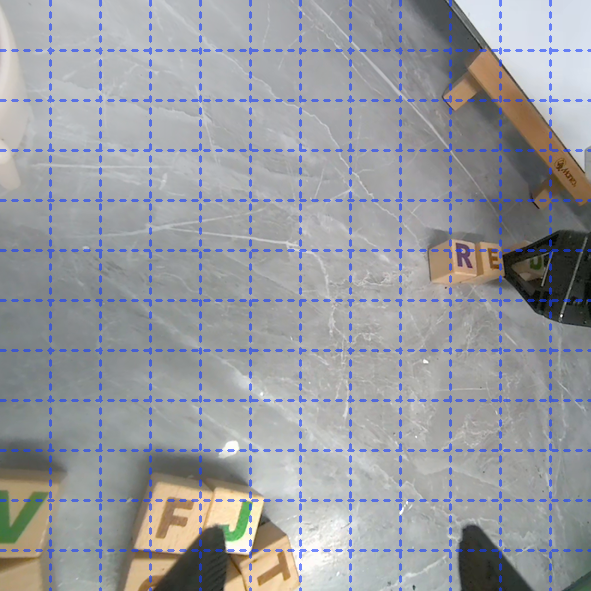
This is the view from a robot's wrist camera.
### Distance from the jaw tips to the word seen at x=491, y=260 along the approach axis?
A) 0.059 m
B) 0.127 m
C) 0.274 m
C

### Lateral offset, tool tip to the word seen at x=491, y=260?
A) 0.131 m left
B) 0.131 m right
B

